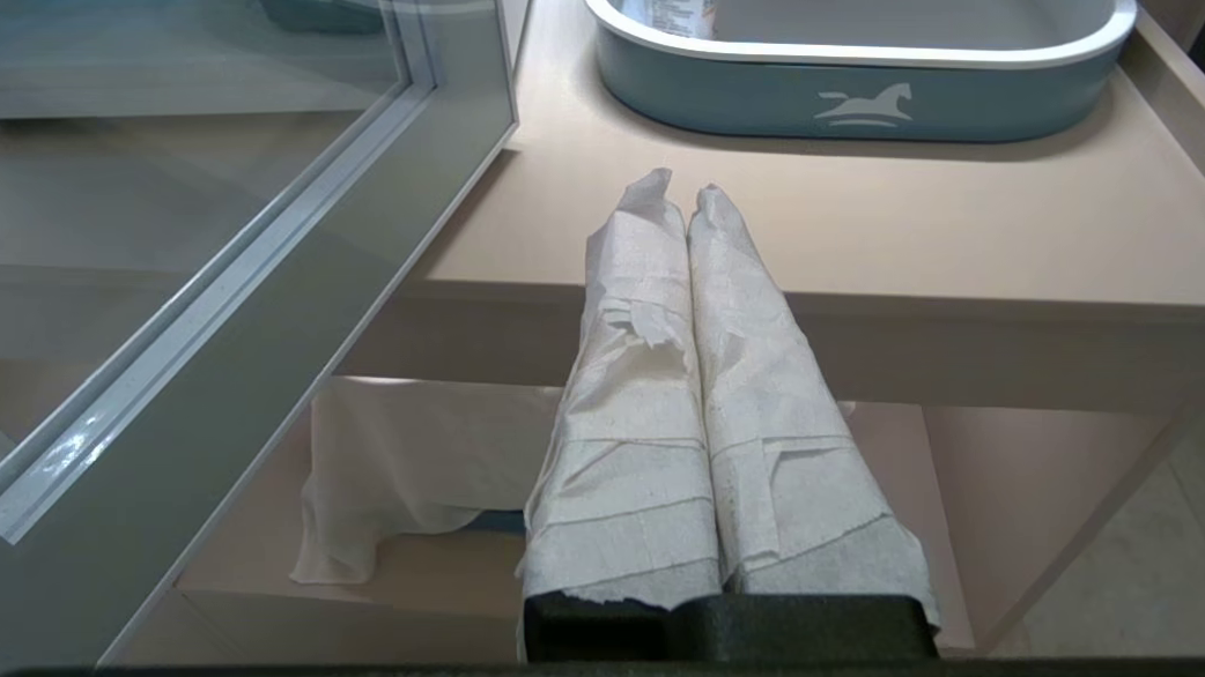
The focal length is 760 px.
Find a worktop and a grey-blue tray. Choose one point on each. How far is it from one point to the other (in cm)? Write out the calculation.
Worktop: pixel (917, 221), depth ≈ 41.7 cm
Grey-blue tray: pixel (859, 84), depth ≈ 44.2 cm
Difference across the image ≈ 8.6 cm
Depth difference = 44.2 − 41.7 = 2.5 cm
Straight-line distance = √(difference across the image² + depth difference²) = √(8.6² + 2.5²) = 9.0 cm
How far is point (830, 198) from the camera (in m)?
0.432
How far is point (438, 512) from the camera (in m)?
0.781
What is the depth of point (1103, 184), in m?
0.433
